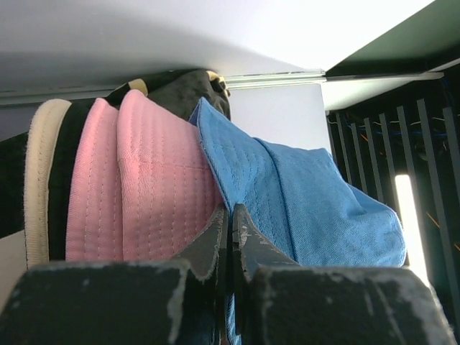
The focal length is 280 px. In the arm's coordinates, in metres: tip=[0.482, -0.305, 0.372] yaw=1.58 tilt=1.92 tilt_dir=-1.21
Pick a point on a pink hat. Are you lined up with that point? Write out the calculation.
Pink hat: pixel (169, 190)
Spot straight below the gripper: (229, 208)
Gap right in the picture ≈ -0.003 m
Gap up in the picture ≈ -0.017 m (measured in the arm's xy plane; from this camera angle, the point appears above the landing spot)
Picture right, in the arm's axes = (cos(yaw), sin(yaw)) = (cos(1.58), sin(1.58)) = (-0.009, 1.000)
Picture up, in the arm's axes = (-sin(yaw), cos(yaw)) = (-1.000, -0.009)
Move = gap right × picture right + gap up × picture up = -0.003 × (-0.009, 1.000) + (-0.017) × (-1.000, -0.009) = (0.017, -0.003) m
Goal = tip + move = (0.482, -0.305) + (0.017, -0.003) = (0.499, -0.308) m
Length of the move = √(0.017² + (-0.003)²) = 0.017 m
Lined up (within 0.02 m)? 0.017 < 0.02, so yes
